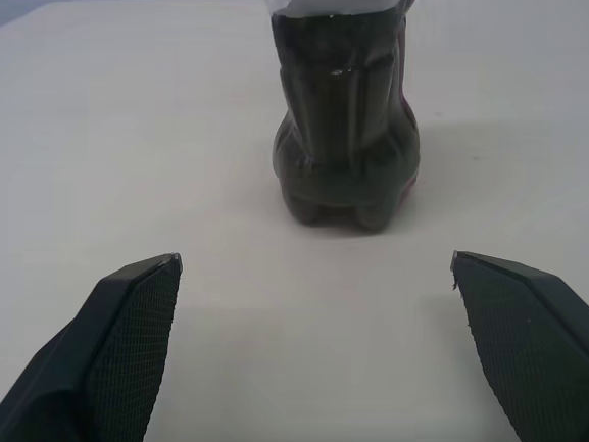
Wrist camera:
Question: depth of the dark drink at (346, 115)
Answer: Roughly 117 millimetres

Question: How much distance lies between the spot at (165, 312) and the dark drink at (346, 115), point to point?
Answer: Roughly 73 millimetres

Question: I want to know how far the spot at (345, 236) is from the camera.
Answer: Roughly 145 millimetres

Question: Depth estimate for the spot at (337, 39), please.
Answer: Roughly 105 millimetres

